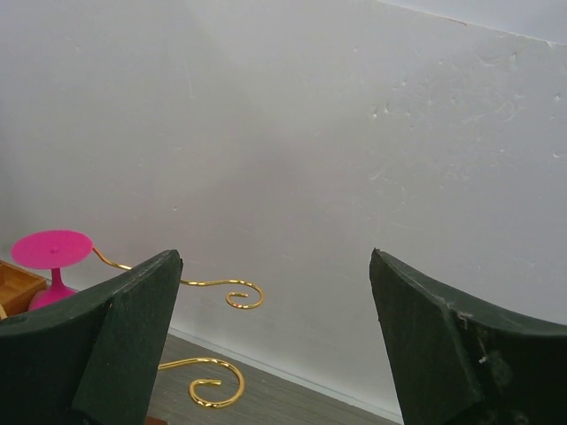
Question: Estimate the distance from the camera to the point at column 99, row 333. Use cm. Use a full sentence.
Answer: The estimated depth of the point at column 99, row 333 from the camera is 8.4 cm.

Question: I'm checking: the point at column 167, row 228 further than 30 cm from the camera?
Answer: Yes

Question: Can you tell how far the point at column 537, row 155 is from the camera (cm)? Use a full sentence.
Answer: The picture puts the point at column 537, row 155 at a depth of 40.8 cm.

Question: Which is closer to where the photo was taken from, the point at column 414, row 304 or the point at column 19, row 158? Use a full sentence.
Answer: Of the point at column 414, row 304 and the point at column 19, row 158, the lower depth value goes to the point at column 414, row 304.

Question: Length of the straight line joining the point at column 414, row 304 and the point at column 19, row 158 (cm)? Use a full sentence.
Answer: A string stretched from the point at column 414, row 304 to the point at column 19, row 158 would measure 72.6 cm.

